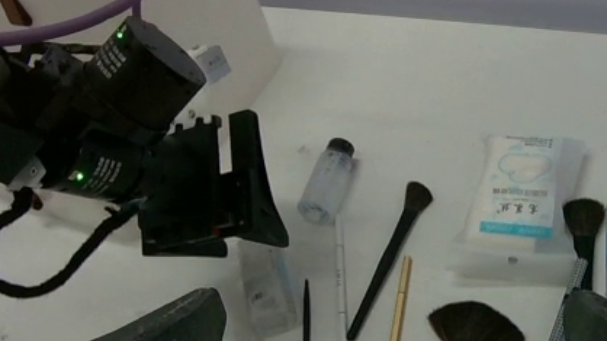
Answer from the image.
Input: Which way along the left-right axis of the frame is the gold stick at pixel (405,264) from the hand?
(1) right
(2) left
Output: (1)
Input: Should the robot shift its gripper right or left to close the space between the gripper and the black fan brush at pixel (471,330)?
(1) left
(2) right
Output: (2)
Input: Does the gripper overshoot the gold stick at pixel (405,264) with its fingertips when it advances 35 cm in its pointing direction?
(1) No
(2) Yes
Output: (2)
